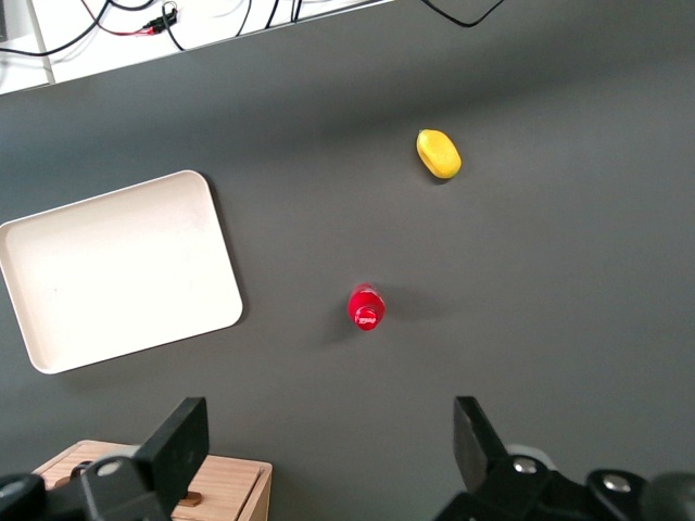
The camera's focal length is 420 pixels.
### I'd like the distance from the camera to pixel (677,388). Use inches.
27.6 in.

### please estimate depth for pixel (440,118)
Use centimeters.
68.3 cm.

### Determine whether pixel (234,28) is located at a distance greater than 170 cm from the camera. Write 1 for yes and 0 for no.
0

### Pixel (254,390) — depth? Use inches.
27.6 in.

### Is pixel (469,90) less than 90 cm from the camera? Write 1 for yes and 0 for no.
1

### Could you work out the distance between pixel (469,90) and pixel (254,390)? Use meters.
0.612 m.

